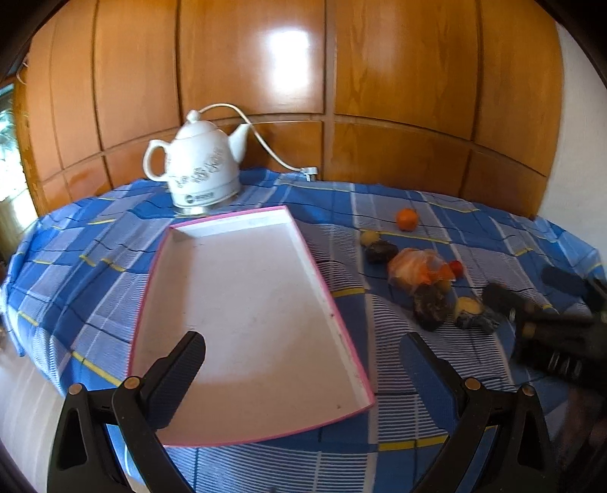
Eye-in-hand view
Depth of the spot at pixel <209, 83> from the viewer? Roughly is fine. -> About 16 in
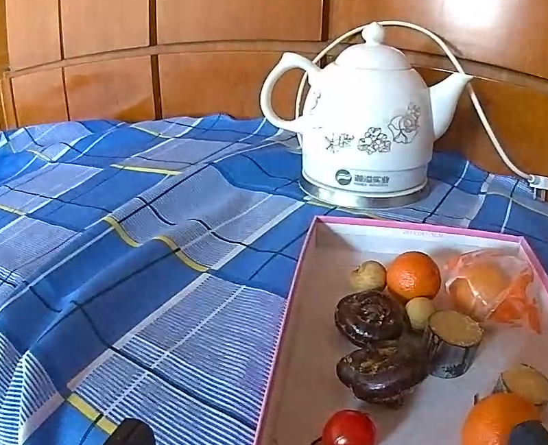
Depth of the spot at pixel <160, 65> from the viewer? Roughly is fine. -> About 32 in
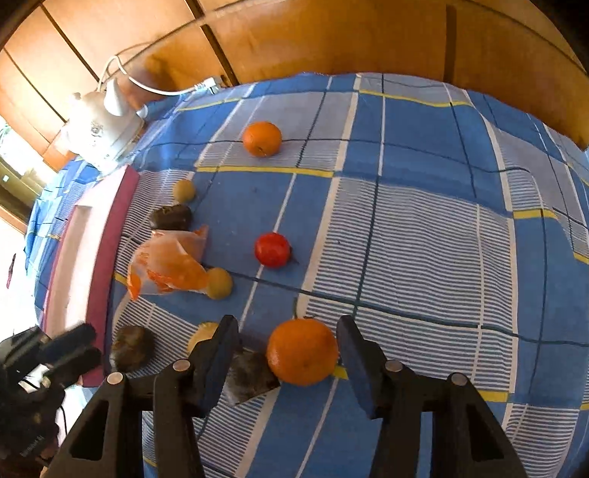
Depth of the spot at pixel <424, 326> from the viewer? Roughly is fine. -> About 5 in
